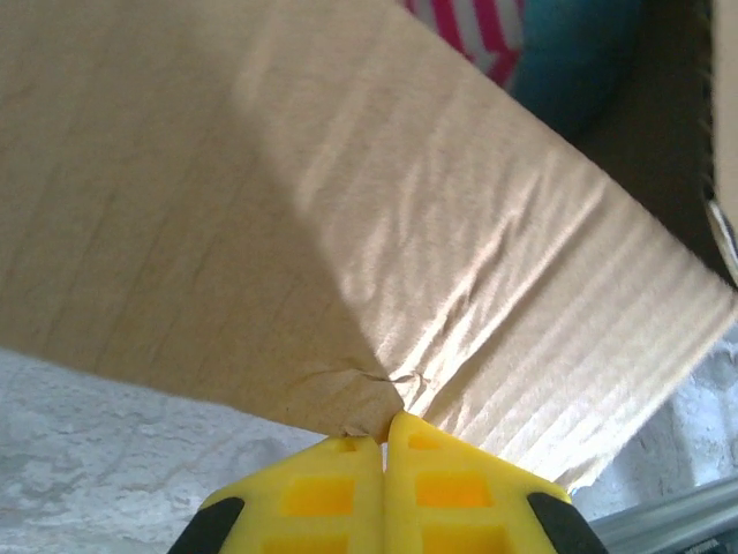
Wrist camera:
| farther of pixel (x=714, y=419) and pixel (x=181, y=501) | pixel (x=714, y=419) |
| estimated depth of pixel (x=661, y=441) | 356 mm |
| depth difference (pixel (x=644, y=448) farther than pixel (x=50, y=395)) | 170 mm |
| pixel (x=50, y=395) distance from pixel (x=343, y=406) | 146 mm |
